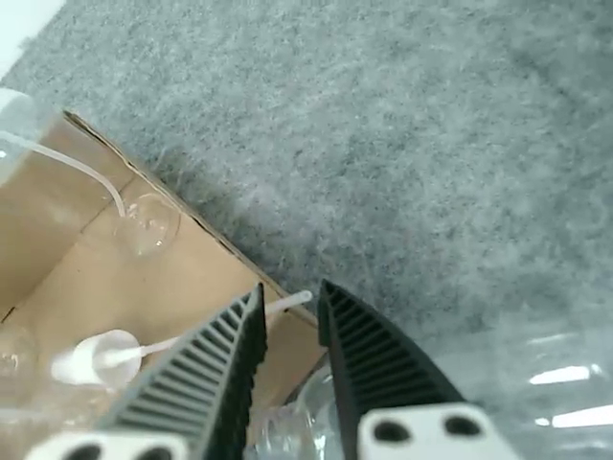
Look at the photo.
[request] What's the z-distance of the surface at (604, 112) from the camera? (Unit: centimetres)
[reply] 16.1 centimetres.
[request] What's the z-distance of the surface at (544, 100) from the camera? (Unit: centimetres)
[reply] 16.9 centimetres.
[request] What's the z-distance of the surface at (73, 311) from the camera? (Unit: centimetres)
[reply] 21.4 centimetres.
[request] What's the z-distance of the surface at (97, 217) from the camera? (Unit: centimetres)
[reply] 22.4 centimetres.
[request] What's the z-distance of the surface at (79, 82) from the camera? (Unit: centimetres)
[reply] 25.3 centimetres.
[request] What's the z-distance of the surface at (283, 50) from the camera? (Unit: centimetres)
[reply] 21.3 centimetres.
